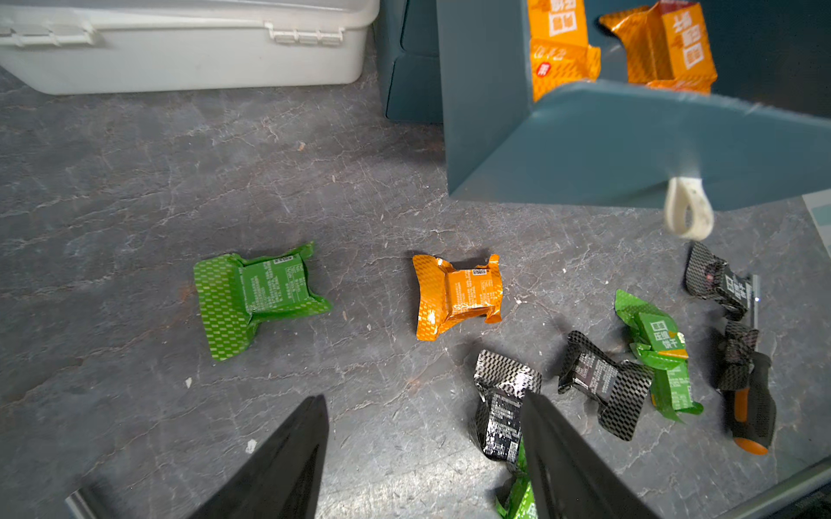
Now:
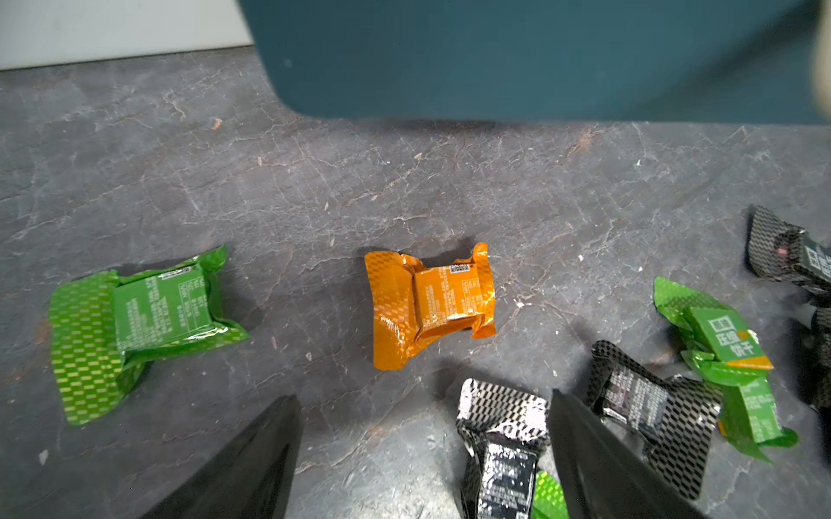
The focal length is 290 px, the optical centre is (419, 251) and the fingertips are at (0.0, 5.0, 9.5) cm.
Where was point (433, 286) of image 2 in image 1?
[460, 283]
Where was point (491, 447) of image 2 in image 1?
[495, 397]
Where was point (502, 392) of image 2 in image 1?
[505, 361]
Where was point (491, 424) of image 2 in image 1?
[496, 383]
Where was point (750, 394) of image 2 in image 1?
[674, 376]
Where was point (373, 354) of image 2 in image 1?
[416, 329]
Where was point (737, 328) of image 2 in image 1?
[669, 329]
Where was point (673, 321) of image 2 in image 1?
[626, 322]
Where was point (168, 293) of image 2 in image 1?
[279, 274]
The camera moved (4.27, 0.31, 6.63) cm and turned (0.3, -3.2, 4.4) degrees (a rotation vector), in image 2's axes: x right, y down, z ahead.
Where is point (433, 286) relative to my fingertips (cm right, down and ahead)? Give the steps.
In image 1: (460, 283)
Lens distortion: small
Without the rotation = (460, 283) rotated by (-0.3, 3.2, -4.4) degrees = (479, 281)
Parallax in x = 479 − 433 = 46 px
Pixels from centre = 479 − 419 = 60 px
Depth = (focal length × move right − pixels from centre × move ahead) ÷ parallax = (290 × 4.27 − 60 × 6.63) ÷ 46 = (1238.3 − 397.8) ÷ 46 = 840.5 ÷ 46 = 18.3 cm
Right of the camera = (x − centre x) × depth ÷ focal length = (433 − 419) × 18.3 ÷ 290 = 0.9 cm
Down from the camera = (y − centre y) × depth ÷ focal length = (286 − 251) × 18.3 ÷ 290 = 2.2 cm
Offset = (right, down, depth) − fingertips = (0.9, 2.2, 18.3) − (0.0, 5.0, 9.5) = (0.9, -2.8, 8.8) cm
Between the fingers? no
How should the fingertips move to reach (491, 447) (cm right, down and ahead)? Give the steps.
In image 1: (495, 397)
Lens distortion: small
Without the rotation = (495, 397) rotated by (-0.3, 3.2, -4.4) degrees = (524, 394)
Parallax in y = 394 − 447 = -53 px
Pixels from centre = 394 − 251 = 143 px
Depth = (focal length × move down − pixels from centre × move ahead) ÷ parallax = (290 × 0.31 − 143 × 6.63) ÷ (-53) = (89.9 − 948.09) ÷ (-53) = -858.19 ÷ (-53) = 16.2 cm
Right of the camera ≈ 4.0 cm
Down from the camera ≈ 10.3 cm
Offset = (right, down, depth) − fingertips = (4.0, 10.3, 16.2) − (0.0, 5.0, 9.5) = (4.0, 5.3, 6.7) cm
Between the fingers? no
